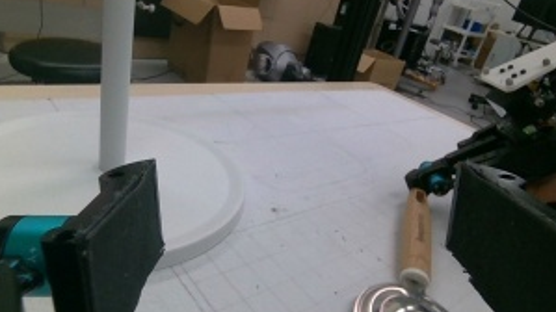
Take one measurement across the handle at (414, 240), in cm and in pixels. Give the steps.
Actual size ≈ 2.2 cm
Edge pixels: (400, 240), (430, 241)
Size in the image = √((430 − 400)² + (241 − 240)²) = 30 px
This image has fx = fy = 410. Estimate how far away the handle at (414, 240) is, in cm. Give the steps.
Depth = focal length × actual size / size in the image = 410 × 2.2 / 30 = 30.1 cm
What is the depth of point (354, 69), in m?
1.601
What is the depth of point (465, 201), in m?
0.096
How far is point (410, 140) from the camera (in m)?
0.560
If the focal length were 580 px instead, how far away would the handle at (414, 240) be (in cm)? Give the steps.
Depth = focal length × actual size / size in the image = 580 × 2.2 / 30 = 42.5 cm
